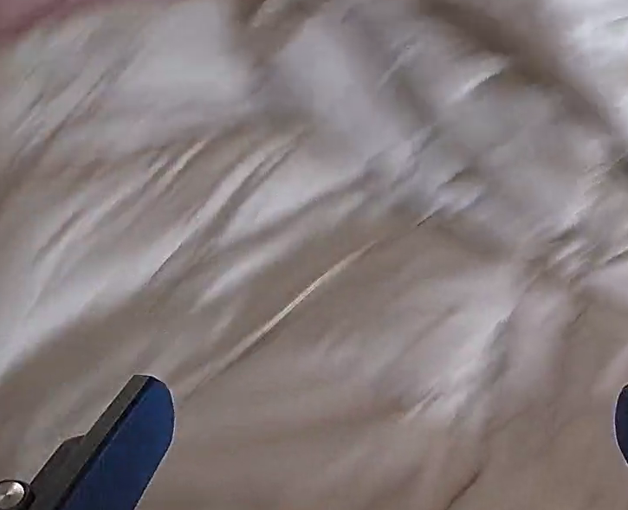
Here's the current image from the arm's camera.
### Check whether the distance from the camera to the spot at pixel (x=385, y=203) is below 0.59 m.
Yes.

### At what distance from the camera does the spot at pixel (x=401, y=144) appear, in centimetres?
31.8 cm.

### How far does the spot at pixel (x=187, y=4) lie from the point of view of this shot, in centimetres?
It's about 35.3 cm away.

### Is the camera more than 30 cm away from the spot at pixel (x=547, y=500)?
No.

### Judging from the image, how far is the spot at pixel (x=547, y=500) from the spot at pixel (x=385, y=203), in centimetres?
About 19.5 cm apart.

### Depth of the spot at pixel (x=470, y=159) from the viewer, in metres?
It's about 0.300 m away.

